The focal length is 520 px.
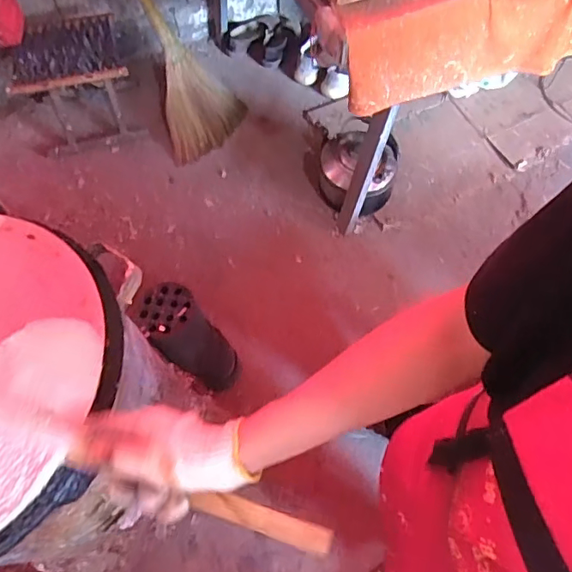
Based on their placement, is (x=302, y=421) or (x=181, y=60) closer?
(x=302, y=421)

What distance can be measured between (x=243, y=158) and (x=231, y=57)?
0.463 metres

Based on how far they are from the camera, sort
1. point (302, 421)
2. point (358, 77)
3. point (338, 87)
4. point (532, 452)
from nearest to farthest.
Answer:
point (532, 452), point (302, 421), point (358, 77), point (338, 87)

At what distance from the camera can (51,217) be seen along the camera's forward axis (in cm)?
180.7

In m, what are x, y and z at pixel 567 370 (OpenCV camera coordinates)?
(0.152, 0.045, 0.272)

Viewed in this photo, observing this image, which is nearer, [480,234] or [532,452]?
[532,452]

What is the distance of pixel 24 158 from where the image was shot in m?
1.827

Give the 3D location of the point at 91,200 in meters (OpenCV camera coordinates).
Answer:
(-0.655, -0.305, 1.816)

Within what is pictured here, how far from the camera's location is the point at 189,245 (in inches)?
63.89

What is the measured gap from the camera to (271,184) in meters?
1.689

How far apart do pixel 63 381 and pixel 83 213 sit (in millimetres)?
1398

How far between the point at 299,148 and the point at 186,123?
0.388 metres

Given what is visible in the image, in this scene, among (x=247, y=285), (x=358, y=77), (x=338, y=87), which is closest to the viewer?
(x=358, y=77)

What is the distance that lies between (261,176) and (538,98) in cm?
109.4

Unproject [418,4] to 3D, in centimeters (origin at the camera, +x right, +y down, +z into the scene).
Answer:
(23.1, -49.1, 82.3)

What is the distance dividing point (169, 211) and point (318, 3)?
985mm

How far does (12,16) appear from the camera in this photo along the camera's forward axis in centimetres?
142.7

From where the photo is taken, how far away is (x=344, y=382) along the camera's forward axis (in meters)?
0.436

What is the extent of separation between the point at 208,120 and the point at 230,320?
696 millimetres

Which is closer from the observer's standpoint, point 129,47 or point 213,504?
point 213,504

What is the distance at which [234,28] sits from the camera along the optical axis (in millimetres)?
1919

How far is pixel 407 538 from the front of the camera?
0.688 metres

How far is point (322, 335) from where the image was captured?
1534 mm
